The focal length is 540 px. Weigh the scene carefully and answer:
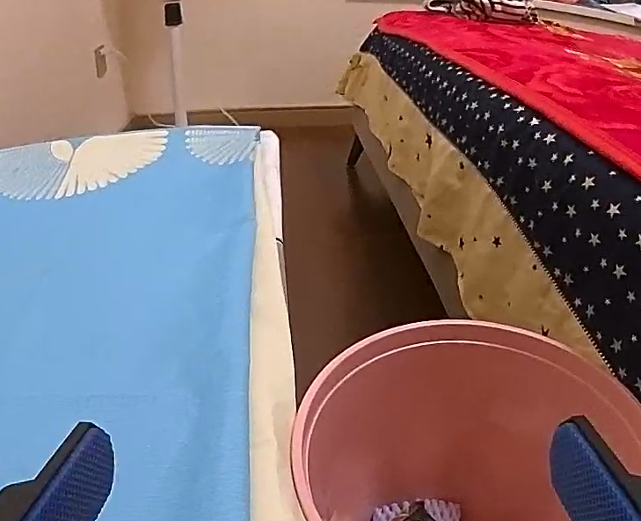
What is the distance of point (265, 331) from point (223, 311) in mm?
37

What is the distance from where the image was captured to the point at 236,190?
0.560 metres

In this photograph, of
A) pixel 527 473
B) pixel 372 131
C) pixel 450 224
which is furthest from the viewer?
pixel 372 131

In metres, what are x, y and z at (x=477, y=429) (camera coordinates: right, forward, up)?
(0.133, 0.428, -0.142)

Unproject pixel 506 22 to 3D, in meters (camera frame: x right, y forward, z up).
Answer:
(0.397, 1.039, 0.516)

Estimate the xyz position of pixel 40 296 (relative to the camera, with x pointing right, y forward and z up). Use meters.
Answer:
(-0.237, 0.415, -0.028)

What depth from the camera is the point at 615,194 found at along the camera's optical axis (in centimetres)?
36.1

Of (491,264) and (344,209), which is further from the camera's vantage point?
(344,209)

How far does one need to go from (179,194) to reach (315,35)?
128.2 cm

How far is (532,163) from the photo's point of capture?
477 millimetres

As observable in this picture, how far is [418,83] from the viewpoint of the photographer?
82.2 centimetres

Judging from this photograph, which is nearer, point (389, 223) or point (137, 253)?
point (137, 253)

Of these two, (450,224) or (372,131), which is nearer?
(450,224)

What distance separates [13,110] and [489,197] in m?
0.834

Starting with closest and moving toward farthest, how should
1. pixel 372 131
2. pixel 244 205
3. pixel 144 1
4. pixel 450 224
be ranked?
pixel 244 205 → pixel 450 224 → pixel 372 131 → pixel 144 1

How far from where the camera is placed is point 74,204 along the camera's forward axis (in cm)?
56.5

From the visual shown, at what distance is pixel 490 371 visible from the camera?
0.408 meters

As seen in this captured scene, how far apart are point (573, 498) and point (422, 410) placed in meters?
0.342

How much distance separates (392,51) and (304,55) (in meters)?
0.759

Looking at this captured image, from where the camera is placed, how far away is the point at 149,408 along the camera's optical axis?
1.016ft

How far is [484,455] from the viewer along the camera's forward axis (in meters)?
0.436

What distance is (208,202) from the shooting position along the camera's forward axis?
1.797 feet

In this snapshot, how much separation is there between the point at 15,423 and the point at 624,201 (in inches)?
17.59
